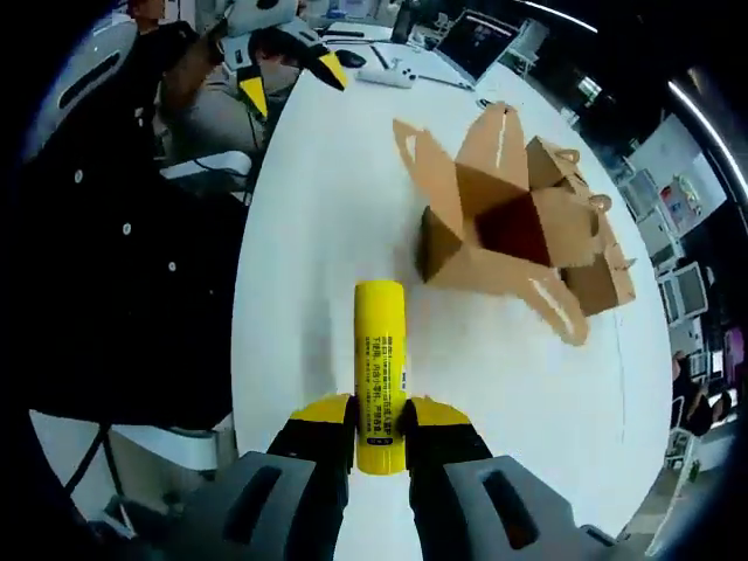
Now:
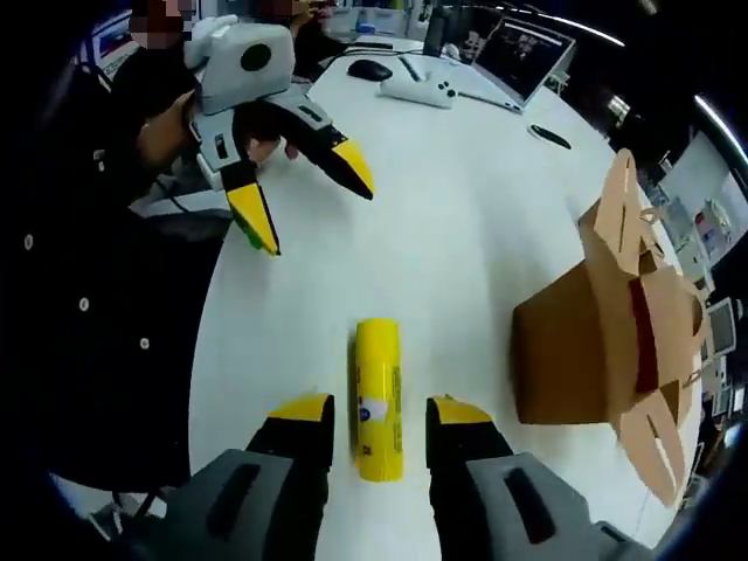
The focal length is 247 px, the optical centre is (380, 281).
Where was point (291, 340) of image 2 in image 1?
[314, 219]
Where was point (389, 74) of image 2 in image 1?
[363, 62]
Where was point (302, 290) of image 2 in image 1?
[318, 193]
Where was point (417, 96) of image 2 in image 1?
[385, 79]
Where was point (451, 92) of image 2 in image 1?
[412, 76]
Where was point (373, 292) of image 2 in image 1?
[363, 193]
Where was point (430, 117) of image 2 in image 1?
[395, 96]
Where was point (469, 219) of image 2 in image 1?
hidden
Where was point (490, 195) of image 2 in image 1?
[437, 145]
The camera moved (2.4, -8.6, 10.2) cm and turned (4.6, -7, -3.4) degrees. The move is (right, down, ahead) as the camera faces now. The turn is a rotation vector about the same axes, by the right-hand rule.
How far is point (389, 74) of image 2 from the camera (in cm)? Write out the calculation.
In image 1: (363, 62)
Lens distortion: too large to triangulate
Depth by eye: about 35.9 cm
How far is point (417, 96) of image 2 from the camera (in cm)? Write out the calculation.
In image 1: (385, 79)
Lens distortion: too large to triangulate
Depth by eye: about 31.1 cm
